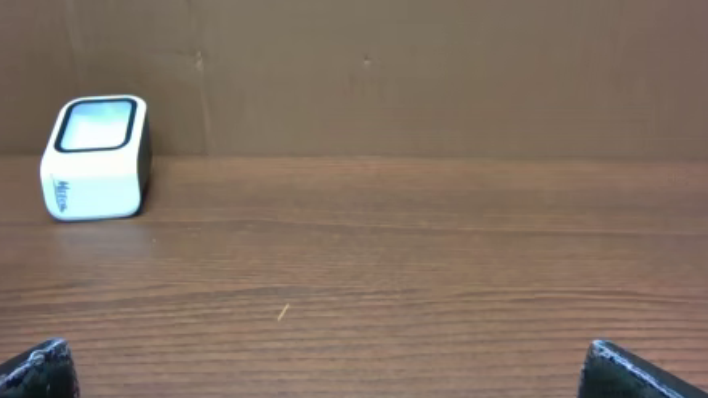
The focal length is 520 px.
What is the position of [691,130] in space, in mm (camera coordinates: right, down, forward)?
(403, -83, 640)

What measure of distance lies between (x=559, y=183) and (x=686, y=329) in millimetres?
232

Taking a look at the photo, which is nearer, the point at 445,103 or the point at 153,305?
the point at 153,305

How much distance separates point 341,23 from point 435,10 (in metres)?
0.10

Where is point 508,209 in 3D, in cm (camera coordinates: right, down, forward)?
(15.3, 1.0, 53.1)

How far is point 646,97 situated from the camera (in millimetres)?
619

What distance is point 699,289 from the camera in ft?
1.39

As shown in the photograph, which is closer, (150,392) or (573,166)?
(150,392)

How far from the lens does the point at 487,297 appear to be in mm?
408

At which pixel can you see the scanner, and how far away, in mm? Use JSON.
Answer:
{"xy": [98, 158], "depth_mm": 480}

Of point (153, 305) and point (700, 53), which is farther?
point (700, 53)

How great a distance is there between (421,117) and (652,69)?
26.5 centimetres

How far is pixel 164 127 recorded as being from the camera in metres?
0.63

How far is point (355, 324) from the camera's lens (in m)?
0.38

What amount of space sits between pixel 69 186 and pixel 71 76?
0.651 ft

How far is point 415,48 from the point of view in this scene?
589 mm

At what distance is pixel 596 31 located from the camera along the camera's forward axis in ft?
1.91

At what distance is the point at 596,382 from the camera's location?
0.09 metres
